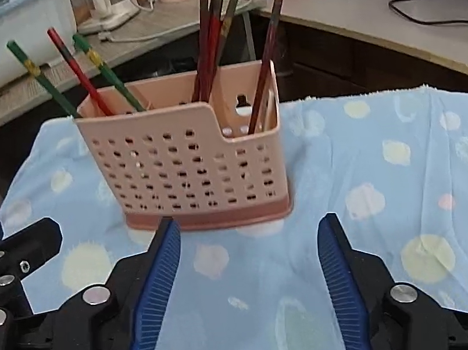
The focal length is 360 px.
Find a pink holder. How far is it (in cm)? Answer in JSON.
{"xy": [186, 162], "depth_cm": 31.7}
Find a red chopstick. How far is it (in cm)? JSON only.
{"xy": [54, 36], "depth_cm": 31.5}
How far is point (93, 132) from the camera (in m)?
0.306
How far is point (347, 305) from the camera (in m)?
0.083
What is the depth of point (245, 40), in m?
0.935
